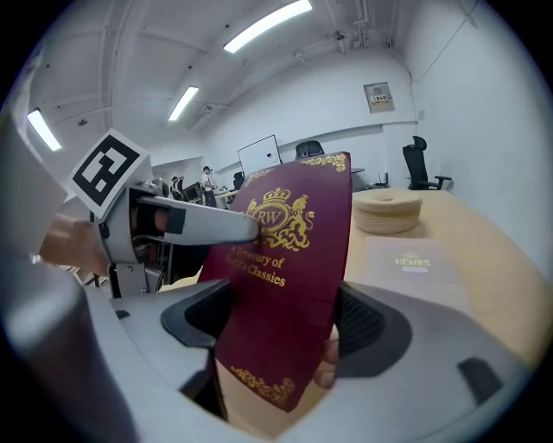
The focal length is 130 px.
Give me the range from the camera to point 371,113. (in feet) Digits only.
5.2
What's the depth to point 329,131 (feet)? Digits only.
6.9
Camera distance of point 320,101 (feet)? Digits only.
6.2
Looking from the camera, how much further away is point 220,126 than point 348,272 (feet)? Digits only.
9.5
I want the one farther from the camera, point 227,170 or point 296,109.
point 227,170
